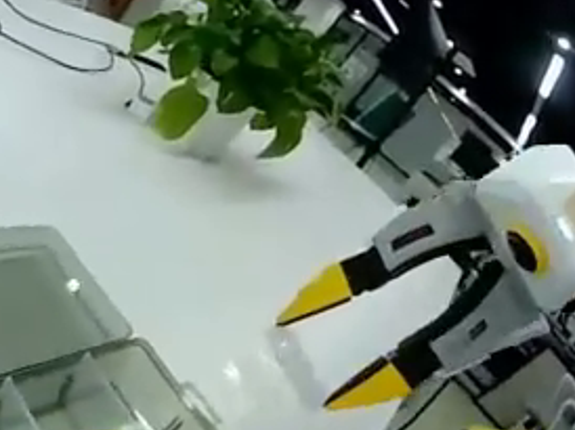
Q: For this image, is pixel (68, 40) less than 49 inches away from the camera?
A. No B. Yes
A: B
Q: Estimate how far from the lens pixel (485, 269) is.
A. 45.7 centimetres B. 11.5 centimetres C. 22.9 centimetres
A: C
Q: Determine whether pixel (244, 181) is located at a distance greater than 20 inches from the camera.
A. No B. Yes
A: B
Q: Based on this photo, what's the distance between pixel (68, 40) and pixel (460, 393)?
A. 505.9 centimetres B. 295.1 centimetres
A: B
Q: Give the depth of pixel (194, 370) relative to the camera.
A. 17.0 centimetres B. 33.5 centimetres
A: B
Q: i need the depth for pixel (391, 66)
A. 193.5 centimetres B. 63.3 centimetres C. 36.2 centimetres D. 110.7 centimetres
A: A
